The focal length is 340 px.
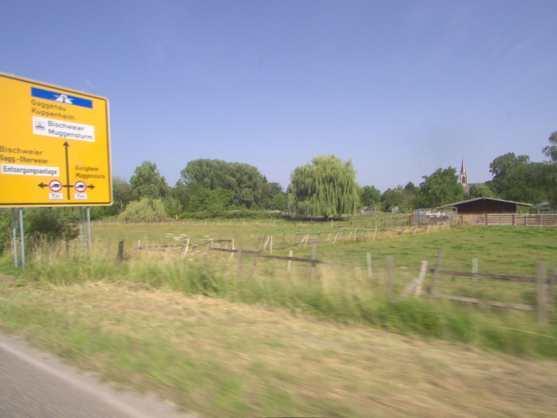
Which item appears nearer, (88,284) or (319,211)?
(88,284)

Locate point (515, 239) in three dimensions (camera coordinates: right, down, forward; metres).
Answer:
(23.54, 2.86, 32.91)

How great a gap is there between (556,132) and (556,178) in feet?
23.0

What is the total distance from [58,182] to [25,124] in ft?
5.50

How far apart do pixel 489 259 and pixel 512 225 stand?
29.9 meters

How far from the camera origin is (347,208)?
217ft

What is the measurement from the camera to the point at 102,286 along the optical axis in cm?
820

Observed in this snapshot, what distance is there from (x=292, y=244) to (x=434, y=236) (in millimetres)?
16975

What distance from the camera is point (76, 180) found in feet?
35.3

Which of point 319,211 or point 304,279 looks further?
point 319,211

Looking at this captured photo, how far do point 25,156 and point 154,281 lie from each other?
507 cm

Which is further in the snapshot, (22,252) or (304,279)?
(22,252)

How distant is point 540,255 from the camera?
856 inches

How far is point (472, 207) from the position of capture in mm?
51114

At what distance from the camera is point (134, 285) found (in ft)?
27.8

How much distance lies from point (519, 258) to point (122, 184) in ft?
72.1

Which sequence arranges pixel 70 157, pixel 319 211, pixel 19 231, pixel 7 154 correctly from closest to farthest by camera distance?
pixel 7 154 → pixel 70 157 → pixel 19 231 → pixel 319 211

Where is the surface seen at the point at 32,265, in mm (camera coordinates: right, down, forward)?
(-6383, 1413, 9114)

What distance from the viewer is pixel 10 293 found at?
7431mm

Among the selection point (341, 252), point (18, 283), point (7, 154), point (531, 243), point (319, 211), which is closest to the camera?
point (18, 283)

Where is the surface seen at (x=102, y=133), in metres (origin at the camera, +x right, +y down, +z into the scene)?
(-5.68, -2.34, 11.37)

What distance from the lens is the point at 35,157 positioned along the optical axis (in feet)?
32.5

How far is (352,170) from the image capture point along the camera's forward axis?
223ft
